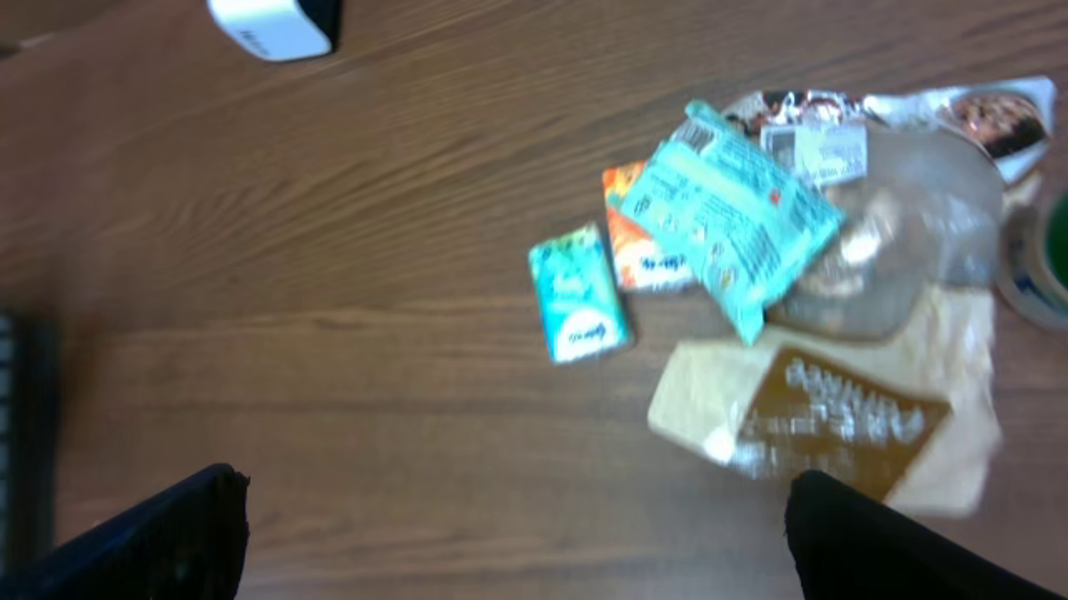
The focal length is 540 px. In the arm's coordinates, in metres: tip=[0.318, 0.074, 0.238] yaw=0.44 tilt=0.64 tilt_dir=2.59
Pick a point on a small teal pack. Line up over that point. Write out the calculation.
Small teal pack: pixel (584, 319)
Spot straight below the gripper: (675, 401)
Error right in the picture ≈ -0.057 m
Error up in the picture ≈ 0.044 m
Picture right, in the arm's axes = (cos(yaw), sin(yaw)) = (cos(0.44), sin(0.44)) = (0.905, 0.426)
Picture up, in the arm's axes = (-sin(yaw), cos(yaw)) = (-0.426, 0.905)
Move = error right · picture right + error up · picture up = -0.057 · (0.905, 0.426) + 0.044 · (-0.426, 0.905) = (-0.070, 0.016) m
Goal = tip + move = (0.318, 0.074) + (-0.070, 0.016) = (0.248, 0.090) m
Length of the move = √((-0.070)² + 0.016²) = 0.072 m
Lined up to begin with (within 0.02 m)? 0.072 ≥ 0.02, so no
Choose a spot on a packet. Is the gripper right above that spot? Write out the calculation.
Packet: pixel (651, 272)
Spot straight below the gripper: (675, 401)
Error right in the picture ≈ -0.017 m
Error up in the picture ≈ 0.071 m
Picture right, in the arm's axes = (cos(yaw), sin(yaw)) = (cos(0.44), sin(0.44)) = (0.905, 0.426)
Picture up, in the arm's axes = (-sin(yaw), cos(yaw)) = (-0.426, 0.905)
Move = error right · picture right + error up · picture up = -0.017 · (0.905, 0.426) + 0.071 · (-0.426, 0.905) = (-0.046, 0.057) m
Goal = tip + move = (0.318, 0.074) + (-0.046, 0.057) = (0.272, 0.131) m
Length of the move = √((-0.046)² + 0.057²) = 0.073 m
Lined up (within 0.02 m)? 0.073 ≥ 0.02, so no
